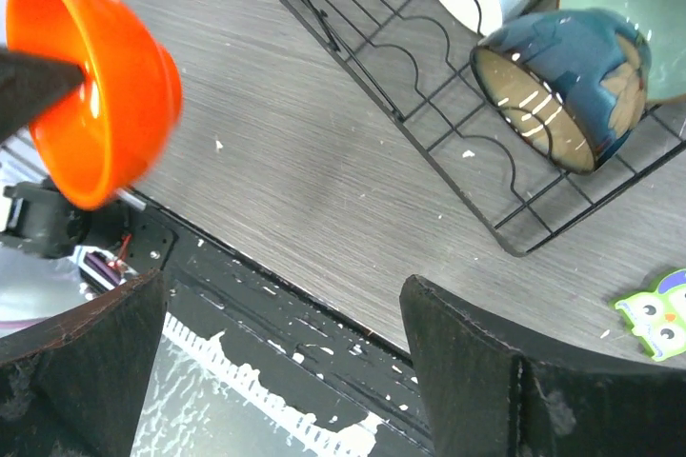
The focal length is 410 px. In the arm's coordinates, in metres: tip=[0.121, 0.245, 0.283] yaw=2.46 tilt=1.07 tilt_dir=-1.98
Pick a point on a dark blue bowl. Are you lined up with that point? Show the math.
Dark blue bowl: pixel (563, 62)
Going straight down, the gripper lands at: (410, 287)
Error right in the image ≈ 0.117 m
Error up in the image ≈ 0.131 m
Image right, in the arm's axes = (cos(yaw), sin(yaw)) = (cos(2.46), sin(2.46)) = (-0.777, 0.630)
Image up, in the arm's axes = (-sin(yaw), cos(yaw)) = (-0.630, -0.777)
Move = error right * image right + error up * image up = 0.117 * (-0.777, 0.630) + 0.131 * (-0.630, -0.777) = (-0.173, -0.028) m
Target = tip + move = (0.121, 0.245) + (-0.173, -0.028) = (-0.052, 0.217) m
Distance to move = sqrt((-0.173)^2 + (-0.028)^2) = 0.175 m
Lined up (within 0.02 m)? 0.175 >= 0.02, so no
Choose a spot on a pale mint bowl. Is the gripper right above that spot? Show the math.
Pale mint bowl: pixel (677, 45)
Going straight down, the gripper lands at: (410, 287)
Error right in the image ≈ 0.193 m
Error up in the image ≈ 0.162 m
Image right, in the arm's axes = (cos(yaw), sin(yaw)) = (cos(2.46), sin(2.46)) = (-0.777, 0.630)
Image up, in the arm's axes = (-sin(yaw), cos(yaw)) = (-0.630, -0.777)
Move = error right * image right + error up * image up = 0.193 * (-0.777, 0.630) + 0.162 * (-0.630, -0.777) = (-0.252, -0.004) m
Target = tip + move = (0.121, 0.245) + (-0.252, -0.004) = (-0.131, 0.241) m
Distance to move = sqrt((-0.252)^2 + (-0.004)^2) = 0.252 m
Lined up (within 0.02 m)? 0.252 >= 0.02, so no
